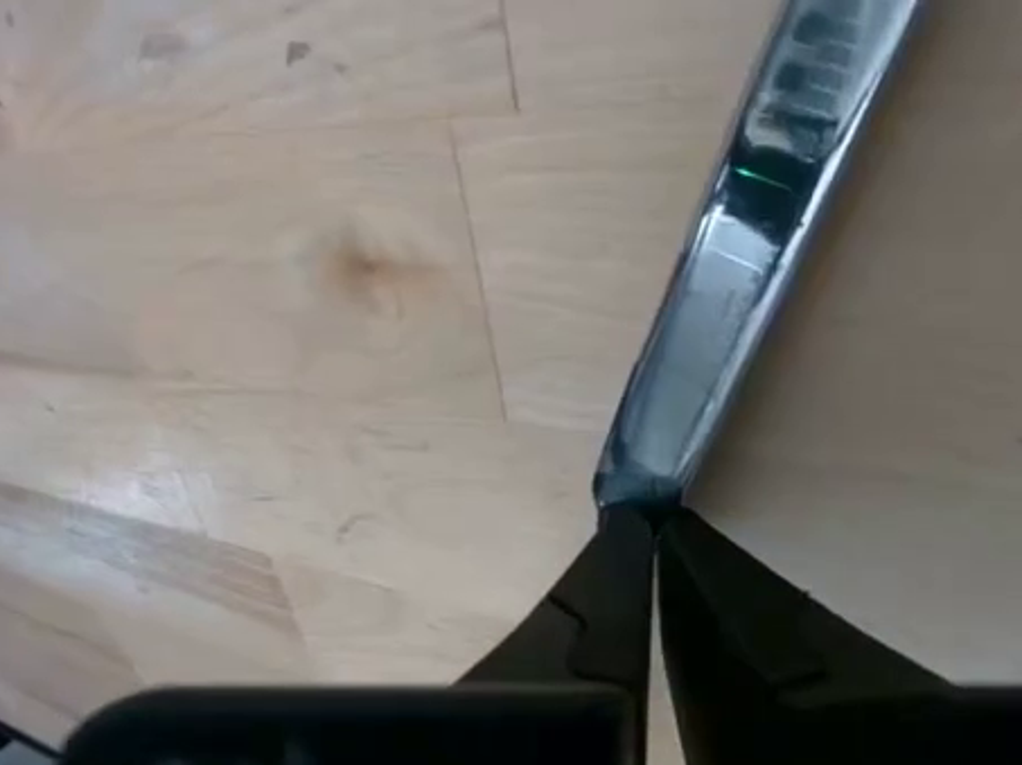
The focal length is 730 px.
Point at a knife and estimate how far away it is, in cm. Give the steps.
Position in the image: (759, 226)
Endpoints: (698, 224), (796, 270)
Apparent size = √((796 − 698)² + (270 − 224)²) = 108 px
Real size ≈ 1.3 cm
Distance = focal length × real size / apparent size = 730 × 1.3 / 108 = 8.8 cm
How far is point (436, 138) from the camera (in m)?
0.113
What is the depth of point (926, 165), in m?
0.085
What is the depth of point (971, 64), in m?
0.080
